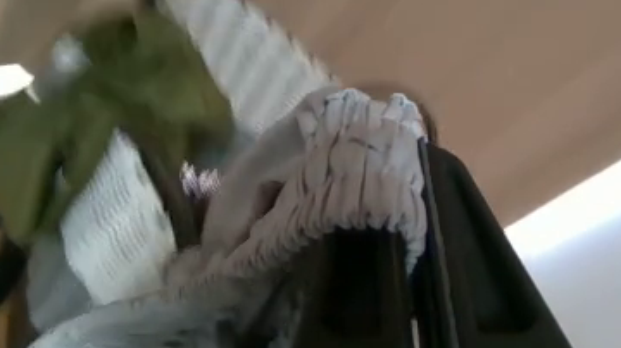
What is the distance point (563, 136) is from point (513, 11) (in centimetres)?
24.5

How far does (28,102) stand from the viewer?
0.446 m

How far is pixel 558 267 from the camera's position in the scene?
3.168 feet

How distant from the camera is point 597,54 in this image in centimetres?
80.0

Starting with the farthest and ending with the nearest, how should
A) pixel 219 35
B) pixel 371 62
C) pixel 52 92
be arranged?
1. pixel 371 62
2. pixel 219 35
3. pixel 52 92

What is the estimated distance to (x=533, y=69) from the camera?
0.856m

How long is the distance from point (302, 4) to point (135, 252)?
53.8 cm

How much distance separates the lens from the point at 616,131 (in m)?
0.875

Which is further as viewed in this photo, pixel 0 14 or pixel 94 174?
pixel 0 14

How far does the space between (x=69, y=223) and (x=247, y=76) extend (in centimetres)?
30.7

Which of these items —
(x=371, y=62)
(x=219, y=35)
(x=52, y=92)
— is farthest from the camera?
(x=371, y=62)

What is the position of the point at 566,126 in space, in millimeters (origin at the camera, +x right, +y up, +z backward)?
(426, 79, -898)

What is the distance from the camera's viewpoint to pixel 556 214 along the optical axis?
1.004 m

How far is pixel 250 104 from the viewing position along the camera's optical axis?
74.5cm

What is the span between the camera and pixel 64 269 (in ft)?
1.770

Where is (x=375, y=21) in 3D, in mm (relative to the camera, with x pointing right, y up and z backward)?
(104, 242, -888)

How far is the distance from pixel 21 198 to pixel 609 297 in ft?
2.755

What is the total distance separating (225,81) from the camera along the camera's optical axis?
0.740 m

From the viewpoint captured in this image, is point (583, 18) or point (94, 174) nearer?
point (94, 174)

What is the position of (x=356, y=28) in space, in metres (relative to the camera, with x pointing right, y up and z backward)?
(0.074, 0.234, -0.899)

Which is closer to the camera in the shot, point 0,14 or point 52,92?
point 52,92

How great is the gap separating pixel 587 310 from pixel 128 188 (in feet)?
2.562

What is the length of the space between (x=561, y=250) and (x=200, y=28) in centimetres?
71.7
